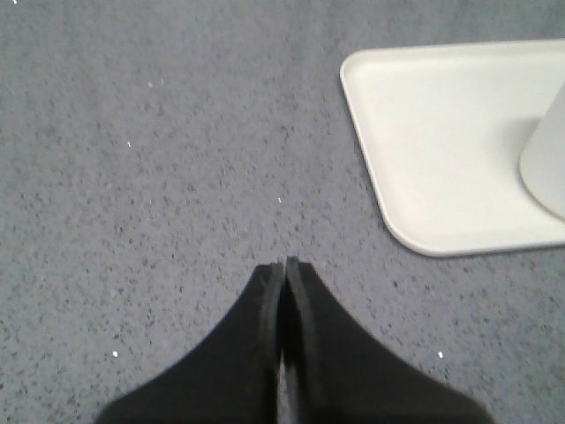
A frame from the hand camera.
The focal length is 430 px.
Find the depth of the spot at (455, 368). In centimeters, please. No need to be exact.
Around 25 cm
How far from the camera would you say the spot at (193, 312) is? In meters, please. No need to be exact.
Around 0.27 m
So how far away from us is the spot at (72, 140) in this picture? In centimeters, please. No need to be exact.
Around 35 cm
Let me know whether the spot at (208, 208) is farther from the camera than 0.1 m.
Yes
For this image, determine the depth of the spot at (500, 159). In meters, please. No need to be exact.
Around 0.35 m
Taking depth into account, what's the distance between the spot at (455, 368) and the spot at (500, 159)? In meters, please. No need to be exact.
Around 0.18 m
